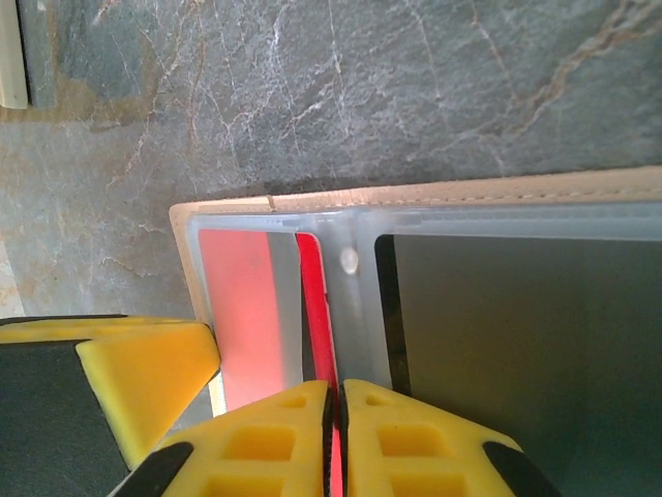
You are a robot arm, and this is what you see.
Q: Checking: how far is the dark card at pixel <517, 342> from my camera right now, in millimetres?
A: 66
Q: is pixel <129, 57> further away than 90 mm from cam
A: Yes.
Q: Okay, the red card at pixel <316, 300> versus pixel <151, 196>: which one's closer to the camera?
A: red card at pixel <316, 300>
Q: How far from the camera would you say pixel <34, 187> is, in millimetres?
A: 276
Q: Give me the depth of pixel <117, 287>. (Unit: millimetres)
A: 209
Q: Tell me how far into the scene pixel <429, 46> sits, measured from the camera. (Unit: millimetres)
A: 68
